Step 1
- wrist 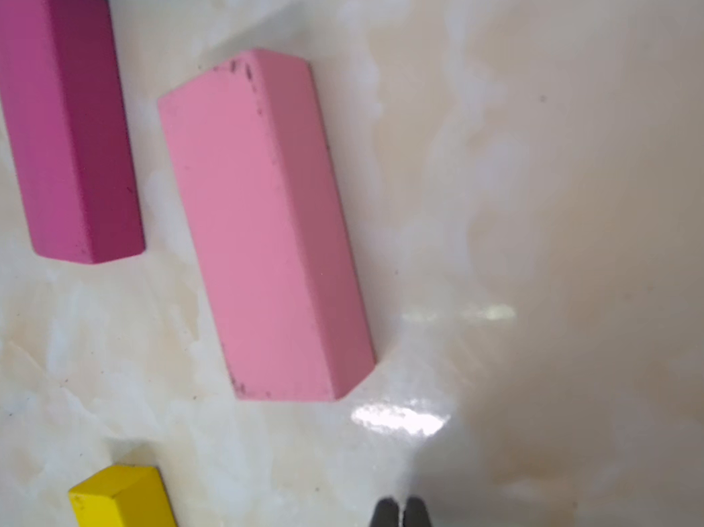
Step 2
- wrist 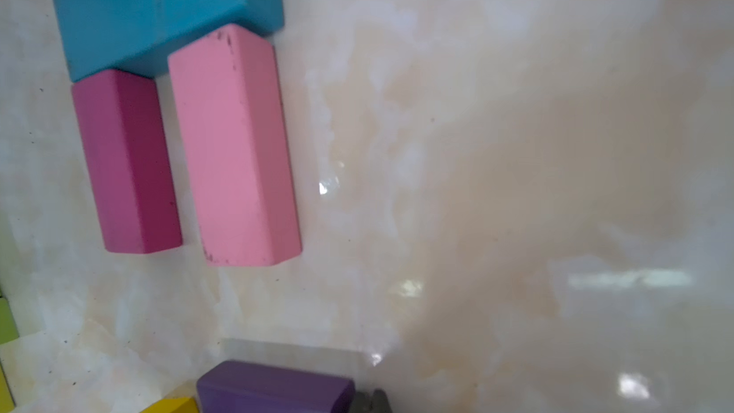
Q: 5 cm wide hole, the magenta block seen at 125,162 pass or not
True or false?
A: true
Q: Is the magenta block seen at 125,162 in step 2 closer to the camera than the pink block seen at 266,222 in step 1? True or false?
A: false
